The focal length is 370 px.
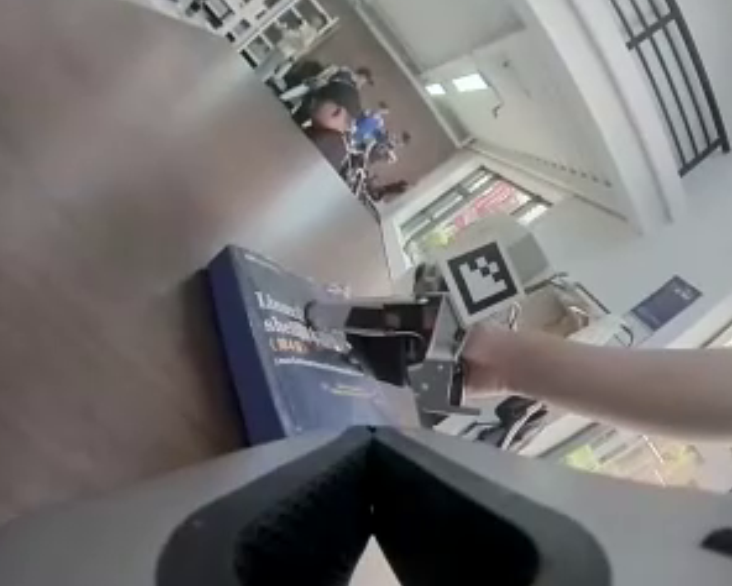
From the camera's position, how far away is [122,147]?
32.6 cm

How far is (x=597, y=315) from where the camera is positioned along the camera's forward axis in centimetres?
222.9

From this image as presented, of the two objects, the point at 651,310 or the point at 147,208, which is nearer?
the point at 147,208

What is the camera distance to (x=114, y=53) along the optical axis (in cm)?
40.0

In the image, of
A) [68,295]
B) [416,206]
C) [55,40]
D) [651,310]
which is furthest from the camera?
[416,206]

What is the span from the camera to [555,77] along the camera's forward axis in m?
2.356

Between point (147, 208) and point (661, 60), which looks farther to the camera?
point (661, 60)

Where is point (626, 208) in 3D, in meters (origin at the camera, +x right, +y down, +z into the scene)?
(2.262, -0.671, 2.756)

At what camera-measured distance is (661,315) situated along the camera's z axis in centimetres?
209.3

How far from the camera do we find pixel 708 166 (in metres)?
2.419

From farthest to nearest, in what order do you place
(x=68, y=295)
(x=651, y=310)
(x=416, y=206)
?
(x=416, y=206), (x=651, y=310), (x=68, y=295)

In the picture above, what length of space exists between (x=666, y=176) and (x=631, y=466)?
2.337 m

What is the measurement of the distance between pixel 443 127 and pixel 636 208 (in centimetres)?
396.5

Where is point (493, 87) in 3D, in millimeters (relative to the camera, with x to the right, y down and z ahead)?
(1373, -2160, 3440)

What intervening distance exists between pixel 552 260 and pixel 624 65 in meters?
1.795

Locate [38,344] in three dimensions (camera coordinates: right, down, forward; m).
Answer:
(-0.187, 0.036, 0.173)

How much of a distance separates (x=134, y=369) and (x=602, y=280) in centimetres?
312.6

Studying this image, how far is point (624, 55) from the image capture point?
7.201 feet

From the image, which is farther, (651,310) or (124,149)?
(651,310)

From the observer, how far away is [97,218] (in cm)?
25.7

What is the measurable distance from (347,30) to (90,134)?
21.464 feet

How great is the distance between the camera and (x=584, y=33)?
2072 mm

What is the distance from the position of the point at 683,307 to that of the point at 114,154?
289.5 cm
